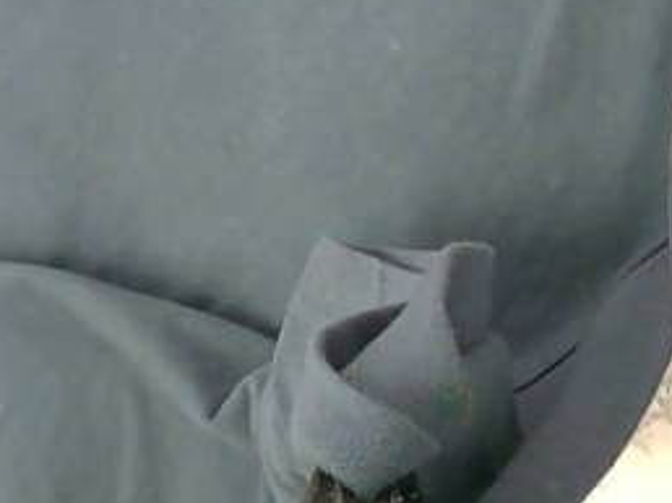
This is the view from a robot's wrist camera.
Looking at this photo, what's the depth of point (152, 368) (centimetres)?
34.5
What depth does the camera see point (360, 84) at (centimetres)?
33.2
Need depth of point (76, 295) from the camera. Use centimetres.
36.7
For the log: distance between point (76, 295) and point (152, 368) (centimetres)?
4.4
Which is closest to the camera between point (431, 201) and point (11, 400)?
point (431, 201)
